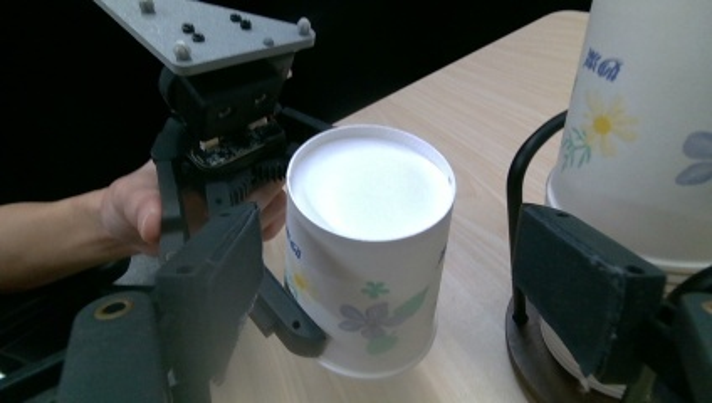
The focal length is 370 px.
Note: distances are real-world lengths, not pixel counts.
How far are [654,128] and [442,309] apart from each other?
179 millimetres

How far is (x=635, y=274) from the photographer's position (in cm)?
6.2

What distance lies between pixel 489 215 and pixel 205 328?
0.269 metres

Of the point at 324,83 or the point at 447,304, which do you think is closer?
the point at 447,304

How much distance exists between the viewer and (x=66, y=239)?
261 millimetres

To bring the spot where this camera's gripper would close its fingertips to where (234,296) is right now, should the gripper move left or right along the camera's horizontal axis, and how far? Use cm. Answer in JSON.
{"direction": "left", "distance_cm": 3.3}

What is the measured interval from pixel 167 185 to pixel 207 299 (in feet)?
0.367

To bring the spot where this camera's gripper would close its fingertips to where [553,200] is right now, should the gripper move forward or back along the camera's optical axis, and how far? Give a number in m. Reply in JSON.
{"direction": "forward", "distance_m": 0.033}

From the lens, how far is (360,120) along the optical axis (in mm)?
485

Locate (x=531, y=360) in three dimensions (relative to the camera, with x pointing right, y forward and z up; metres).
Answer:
(0.096, 0.197, -0.087)

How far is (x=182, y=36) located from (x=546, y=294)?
5.88 inches

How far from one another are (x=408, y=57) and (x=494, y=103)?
578mm

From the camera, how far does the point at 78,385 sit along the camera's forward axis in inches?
1.83

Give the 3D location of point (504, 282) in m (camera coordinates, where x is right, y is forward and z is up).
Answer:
(0.102, 0.248, -0.056)

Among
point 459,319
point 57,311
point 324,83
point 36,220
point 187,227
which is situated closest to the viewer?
point 187,227

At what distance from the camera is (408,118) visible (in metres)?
0.449

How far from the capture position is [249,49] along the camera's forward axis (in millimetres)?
142

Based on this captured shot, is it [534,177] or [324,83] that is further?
[324,83]

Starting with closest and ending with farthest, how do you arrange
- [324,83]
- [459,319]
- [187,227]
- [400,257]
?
[400,257] → [187,227] → [459,319] → [324,83]

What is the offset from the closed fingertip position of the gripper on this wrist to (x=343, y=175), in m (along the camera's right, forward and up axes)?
(-0.013, 0.008, 0.015)

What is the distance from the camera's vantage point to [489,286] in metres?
0.250

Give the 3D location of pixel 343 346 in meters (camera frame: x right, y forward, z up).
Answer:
(-0.004, 0.136, -0.054)

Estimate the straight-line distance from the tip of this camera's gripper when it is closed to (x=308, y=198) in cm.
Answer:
2.4

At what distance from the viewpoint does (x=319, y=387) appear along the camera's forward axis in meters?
0.234

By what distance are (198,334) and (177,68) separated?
105 mm

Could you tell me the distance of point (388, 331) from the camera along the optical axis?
5.00 inches

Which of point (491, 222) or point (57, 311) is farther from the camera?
point (57, 311)
